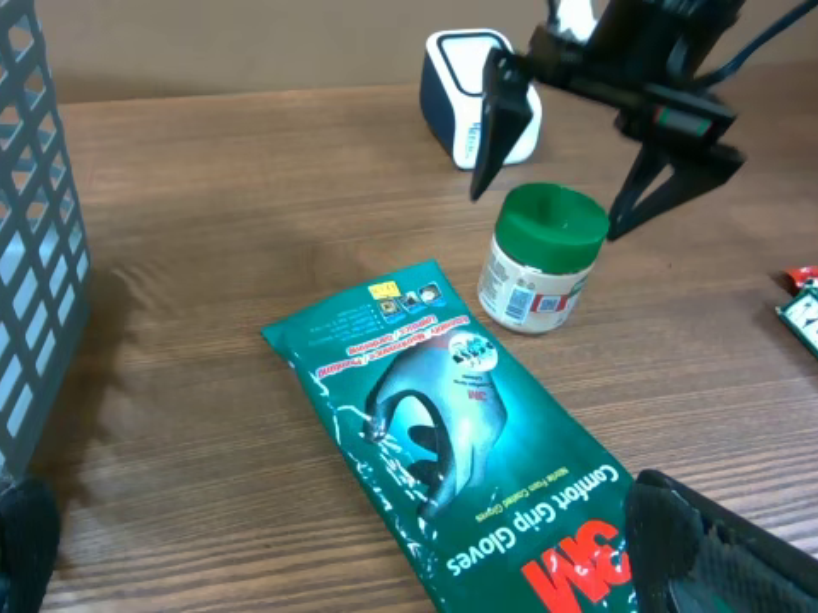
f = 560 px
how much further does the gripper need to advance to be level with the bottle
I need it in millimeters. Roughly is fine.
261 mm

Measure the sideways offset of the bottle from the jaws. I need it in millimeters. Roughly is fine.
129 mm to the right

